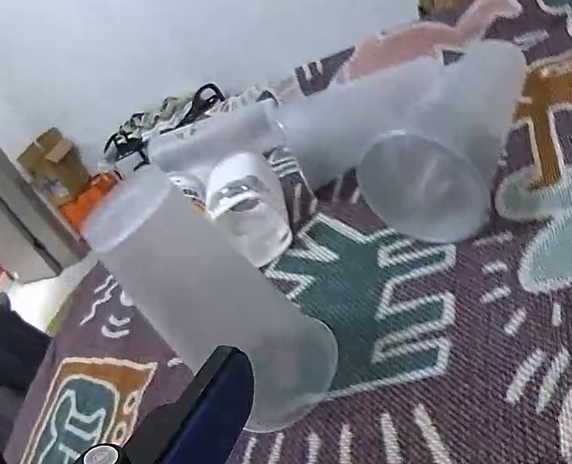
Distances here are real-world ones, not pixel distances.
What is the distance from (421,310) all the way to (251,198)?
0.16m

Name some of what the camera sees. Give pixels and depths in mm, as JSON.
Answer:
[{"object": "inverted cup", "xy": [207, 295], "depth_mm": 265}]

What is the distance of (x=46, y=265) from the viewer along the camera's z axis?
3.14 meters

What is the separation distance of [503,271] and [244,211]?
20.8 centimetres

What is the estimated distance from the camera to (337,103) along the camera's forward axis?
0.43m

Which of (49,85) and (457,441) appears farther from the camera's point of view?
(49,85)

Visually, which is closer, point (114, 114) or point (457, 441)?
point (457, 441)

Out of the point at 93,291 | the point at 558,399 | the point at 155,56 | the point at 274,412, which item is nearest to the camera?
the point at 558,399

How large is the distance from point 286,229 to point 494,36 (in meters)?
0.31

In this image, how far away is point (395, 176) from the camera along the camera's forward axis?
0.32m

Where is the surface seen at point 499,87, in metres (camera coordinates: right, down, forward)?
(0.154, -0.108, 0.345)

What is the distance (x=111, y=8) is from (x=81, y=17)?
18.9 centimetres

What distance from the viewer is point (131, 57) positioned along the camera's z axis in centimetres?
221.6

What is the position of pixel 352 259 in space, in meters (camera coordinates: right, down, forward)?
(0.048, 0.020, 0.372)

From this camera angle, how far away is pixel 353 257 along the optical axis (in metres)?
0.37

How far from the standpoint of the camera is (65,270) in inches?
122.03

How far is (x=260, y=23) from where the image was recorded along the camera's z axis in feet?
6.40

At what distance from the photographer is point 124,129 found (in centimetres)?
226.5
